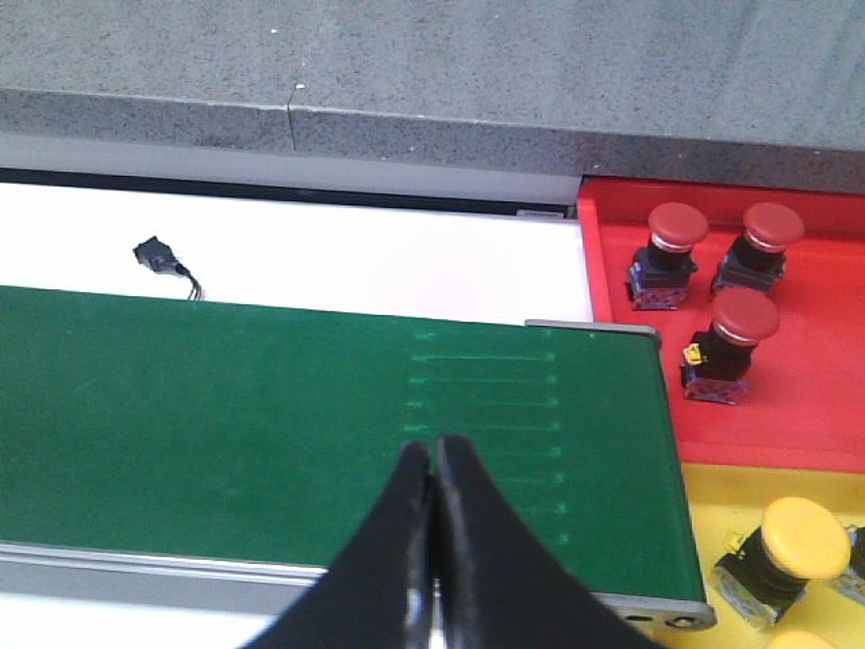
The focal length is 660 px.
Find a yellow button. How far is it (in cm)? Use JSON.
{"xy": [806, 541], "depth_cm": 30.1}
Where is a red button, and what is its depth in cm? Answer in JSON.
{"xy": [746, 314], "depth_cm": 38.8}
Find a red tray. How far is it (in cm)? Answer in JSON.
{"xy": [800, 418], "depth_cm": 43.0}
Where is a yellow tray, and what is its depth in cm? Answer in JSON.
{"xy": [727, 496], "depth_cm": 38.6}
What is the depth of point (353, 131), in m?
0.488
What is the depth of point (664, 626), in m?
0.299
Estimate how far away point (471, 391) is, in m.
0.357
